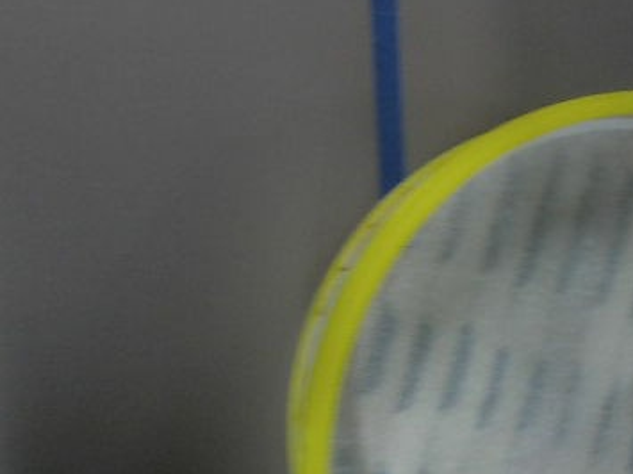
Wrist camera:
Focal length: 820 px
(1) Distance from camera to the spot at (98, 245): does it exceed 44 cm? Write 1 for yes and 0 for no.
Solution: 0
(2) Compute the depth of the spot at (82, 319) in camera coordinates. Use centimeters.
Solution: 29 cm
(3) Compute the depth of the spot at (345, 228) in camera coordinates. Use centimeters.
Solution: 29 cm
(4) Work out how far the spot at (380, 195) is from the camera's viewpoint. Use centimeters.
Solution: 29 cm
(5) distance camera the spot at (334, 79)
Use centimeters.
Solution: 29 cm
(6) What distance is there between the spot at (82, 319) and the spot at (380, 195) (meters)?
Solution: 0.11 m
